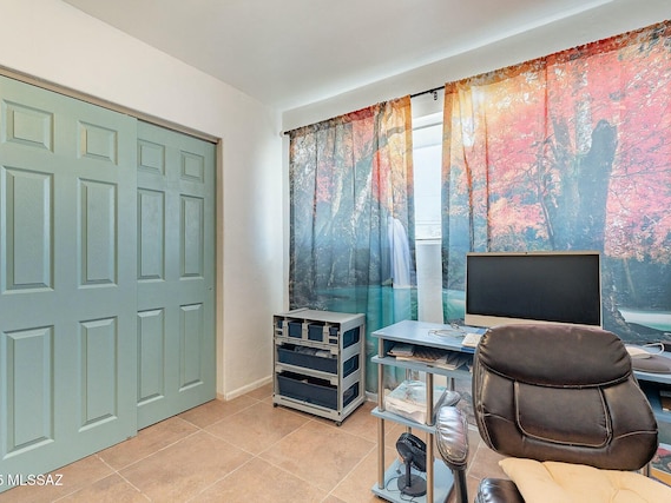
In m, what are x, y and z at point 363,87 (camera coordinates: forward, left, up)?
(2.81, -0.24, 1.37)

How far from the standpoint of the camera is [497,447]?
1222mm

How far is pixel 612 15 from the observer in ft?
6.04

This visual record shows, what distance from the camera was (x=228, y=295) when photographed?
112 inches

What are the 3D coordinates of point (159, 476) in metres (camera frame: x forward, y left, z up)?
(1.85, 0.97, -1.24)

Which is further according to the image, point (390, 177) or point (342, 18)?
point (390, 177)

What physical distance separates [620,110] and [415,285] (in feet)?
5.07

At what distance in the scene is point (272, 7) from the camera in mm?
1924

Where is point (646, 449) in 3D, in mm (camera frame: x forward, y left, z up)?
(1096, -1021, -650)

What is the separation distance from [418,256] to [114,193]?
2.12 m

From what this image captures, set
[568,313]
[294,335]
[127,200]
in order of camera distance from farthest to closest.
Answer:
1. [294,335]
2. [127,200]
3. [568,313]

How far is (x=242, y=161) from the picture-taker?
2.97m

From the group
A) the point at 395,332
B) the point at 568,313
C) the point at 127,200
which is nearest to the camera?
the point at 568,313

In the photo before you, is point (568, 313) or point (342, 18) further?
point (342, 18)

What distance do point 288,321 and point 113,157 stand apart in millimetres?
1661

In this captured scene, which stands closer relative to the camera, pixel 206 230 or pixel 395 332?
pixel 395 332

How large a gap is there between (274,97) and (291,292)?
1807mm

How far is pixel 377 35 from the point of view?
85.2 inches

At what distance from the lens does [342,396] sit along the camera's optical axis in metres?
2.44

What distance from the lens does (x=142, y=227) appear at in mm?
2347

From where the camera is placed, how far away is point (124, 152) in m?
2.21

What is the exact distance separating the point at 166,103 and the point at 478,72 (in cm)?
218

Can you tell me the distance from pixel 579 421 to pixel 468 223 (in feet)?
4.30
